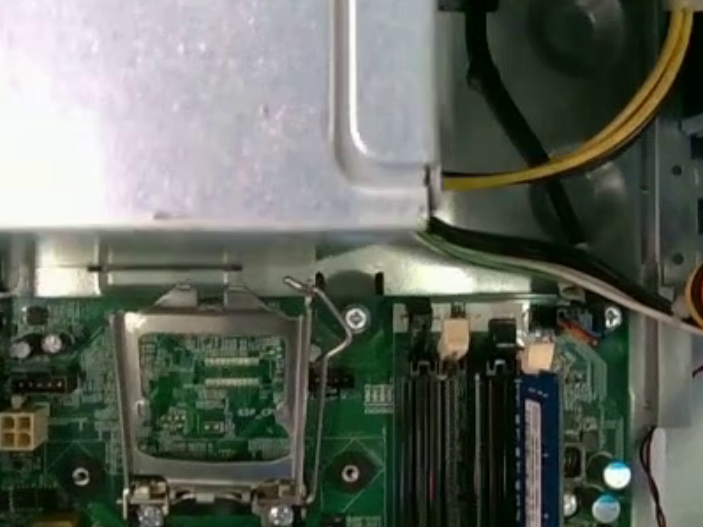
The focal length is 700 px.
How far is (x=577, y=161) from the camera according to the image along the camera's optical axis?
0.161 metres

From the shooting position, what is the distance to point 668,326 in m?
0.216

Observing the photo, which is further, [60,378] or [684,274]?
[684,274]

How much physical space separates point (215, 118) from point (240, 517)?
0.162 meters

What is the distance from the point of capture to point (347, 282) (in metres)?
0.206

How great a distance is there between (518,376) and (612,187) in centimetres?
6.8

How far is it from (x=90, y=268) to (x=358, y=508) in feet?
0.336

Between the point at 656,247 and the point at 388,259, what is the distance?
79mm

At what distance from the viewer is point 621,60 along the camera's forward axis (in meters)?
0.222

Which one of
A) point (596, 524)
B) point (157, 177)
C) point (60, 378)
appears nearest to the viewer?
point (157, 177)

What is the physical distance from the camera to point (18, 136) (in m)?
0.051

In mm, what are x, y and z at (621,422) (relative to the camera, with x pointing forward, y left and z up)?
(208, -77, -46)

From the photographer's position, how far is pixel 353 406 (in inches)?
7.76

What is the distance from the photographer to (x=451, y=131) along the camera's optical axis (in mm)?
214

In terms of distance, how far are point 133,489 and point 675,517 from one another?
163 millimetres

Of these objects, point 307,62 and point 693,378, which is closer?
point 307,62

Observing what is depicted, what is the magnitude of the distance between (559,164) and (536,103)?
0.062 meters

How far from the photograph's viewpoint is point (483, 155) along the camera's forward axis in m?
0.215

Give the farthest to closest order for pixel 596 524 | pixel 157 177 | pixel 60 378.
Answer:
pixel 596 524 > pixel 60 378 > pixel 157 177

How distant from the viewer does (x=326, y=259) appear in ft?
0.677

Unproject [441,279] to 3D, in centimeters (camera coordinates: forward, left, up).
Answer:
(21.0, -2.6, -0.5)

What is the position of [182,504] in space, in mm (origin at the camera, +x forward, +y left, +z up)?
(187, 47, -67)

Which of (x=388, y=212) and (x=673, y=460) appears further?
(x=673, y=460)
